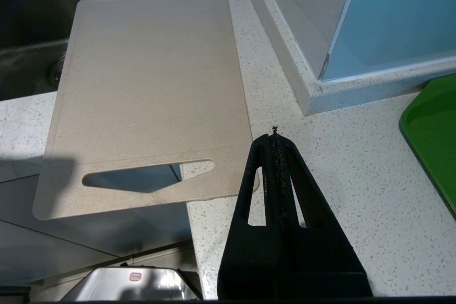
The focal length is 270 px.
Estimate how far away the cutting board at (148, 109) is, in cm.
35.4
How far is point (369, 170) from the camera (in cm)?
32.8
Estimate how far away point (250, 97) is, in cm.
37.0
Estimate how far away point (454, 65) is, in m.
0.35
